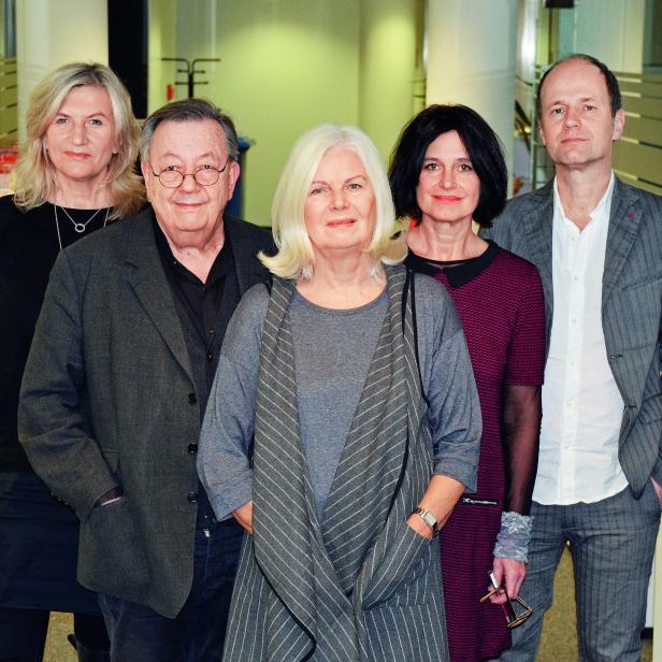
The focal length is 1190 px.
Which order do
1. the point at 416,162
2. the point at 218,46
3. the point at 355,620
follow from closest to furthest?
the point at 355,620 → the point at 416,162 → the point at 218,46

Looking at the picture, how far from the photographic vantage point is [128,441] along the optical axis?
99.7 inches

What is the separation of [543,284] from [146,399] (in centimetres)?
99

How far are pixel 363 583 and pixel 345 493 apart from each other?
0.17 metres

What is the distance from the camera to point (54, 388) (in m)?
2.57

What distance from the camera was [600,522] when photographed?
2.80 metres

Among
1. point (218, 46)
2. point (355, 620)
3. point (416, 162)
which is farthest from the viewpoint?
point (218, 46)

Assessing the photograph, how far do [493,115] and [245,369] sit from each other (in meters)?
5.75

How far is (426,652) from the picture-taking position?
93.5 inches

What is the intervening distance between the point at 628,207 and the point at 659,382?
429 mm

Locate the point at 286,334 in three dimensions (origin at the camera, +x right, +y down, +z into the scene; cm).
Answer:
(-9, 1, 239)

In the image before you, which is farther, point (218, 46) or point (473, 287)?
point (218, 46)

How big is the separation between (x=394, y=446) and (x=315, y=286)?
39cm

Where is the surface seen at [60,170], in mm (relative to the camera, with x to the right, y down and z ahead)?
(-674, -401, 2957)

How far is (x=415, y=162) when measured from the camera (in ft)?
8.93

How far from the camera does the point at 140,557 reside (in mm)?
2545

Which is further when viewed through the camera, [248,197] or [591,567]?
[248,197]

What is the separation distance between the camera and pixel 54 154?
293 cm

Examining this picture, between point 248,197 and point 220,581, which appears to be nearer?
point 220,581

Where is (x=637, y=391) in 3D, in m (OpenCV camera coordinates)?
(0.71, 0.14, 2.75)

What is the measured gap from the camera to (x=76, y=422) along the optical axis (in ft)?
8.46

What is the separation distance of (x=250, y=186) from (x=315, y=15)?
6.09 feet

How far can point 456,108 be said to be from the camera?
2719 millimetres
